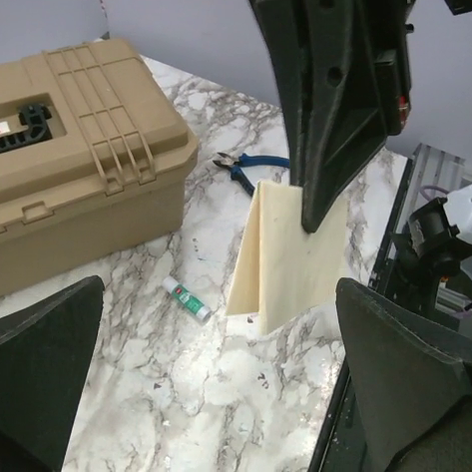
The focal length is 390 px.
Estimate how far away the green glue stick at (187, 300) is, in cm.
57.5
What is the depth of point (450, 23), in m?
0.60
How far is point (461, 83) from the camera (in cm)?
66.2
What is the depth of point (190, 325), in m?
0.55
